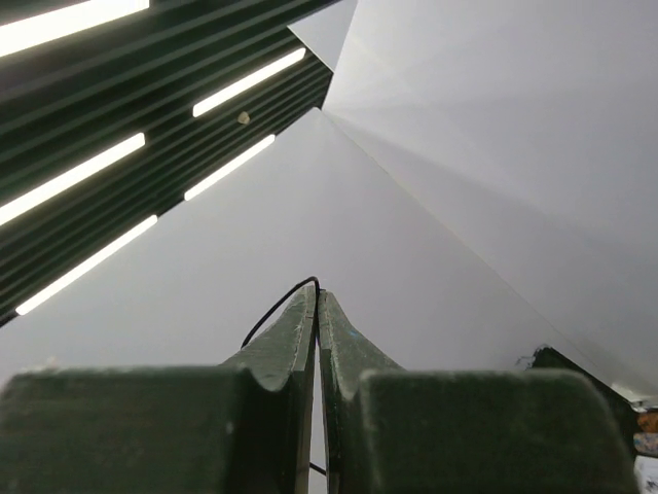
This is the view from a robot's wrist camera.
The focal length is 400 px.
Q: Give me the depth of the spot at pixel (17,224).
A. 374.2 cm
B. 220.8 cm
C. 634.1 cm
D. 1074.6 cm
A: B
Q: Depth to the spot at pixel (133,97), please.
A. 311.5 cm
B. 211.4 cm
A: B
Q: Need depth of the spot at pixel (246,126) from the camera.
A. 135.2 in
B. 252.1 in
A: A
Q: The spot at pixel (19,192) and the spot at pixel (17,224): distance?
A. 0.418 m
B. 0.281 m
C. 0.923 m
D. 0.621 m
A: B
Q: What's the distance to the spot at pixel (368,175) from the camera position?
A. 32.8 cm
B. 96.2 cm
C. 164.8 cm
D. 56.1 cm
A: B
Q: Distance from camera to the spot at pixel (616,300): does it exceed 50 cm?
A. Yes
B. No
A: A
